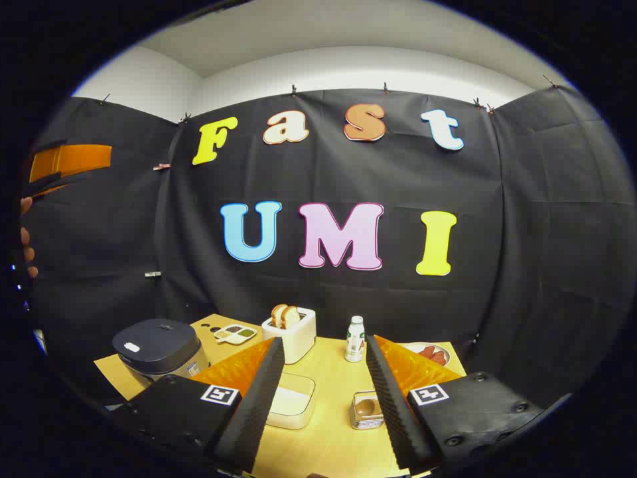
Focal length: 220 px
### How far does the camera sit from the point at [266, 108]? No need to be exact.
It's roughly 39 in from the lens.

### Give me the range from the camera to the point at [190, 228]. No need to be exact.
Looks like 39 in.

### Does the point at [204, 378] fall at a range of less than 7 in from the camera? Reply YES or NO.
YES

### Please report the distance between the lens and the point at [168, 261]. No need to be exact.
Around 39 in.

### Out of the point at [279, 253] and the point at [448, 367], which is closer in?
The point at [448, 367] is nearer the lens.

